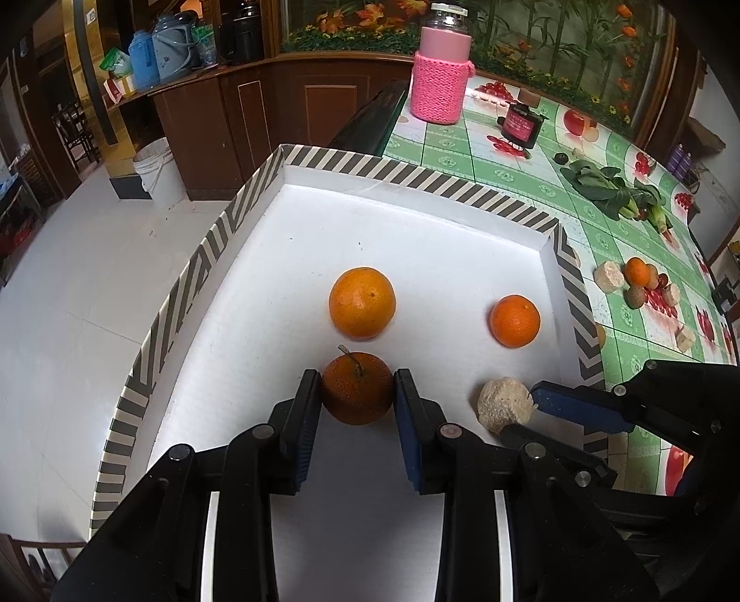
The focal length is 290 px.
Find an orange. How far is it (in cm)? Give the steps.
Pixel: (363, 297)
Endpoints: (339, 330), (384, 275)
Apparent span = sqrt((384 - 339)^2 + (330 - 275)^2) = 71 px
True span: about 3.3 cm
Depth = focal length * true span / apparent span = 290 * 3.3 / 71 = 13.5 cm
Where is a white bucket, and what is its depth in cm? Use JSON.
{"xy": [155, 164], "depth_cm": 114.8}
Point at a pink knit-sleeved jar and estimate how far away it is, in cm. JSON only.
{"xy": [443, 67], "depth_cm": 25.6}
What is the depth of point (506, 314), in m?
0.140
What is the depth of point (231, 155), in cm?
112.9
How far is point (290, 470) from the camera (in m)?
0.068
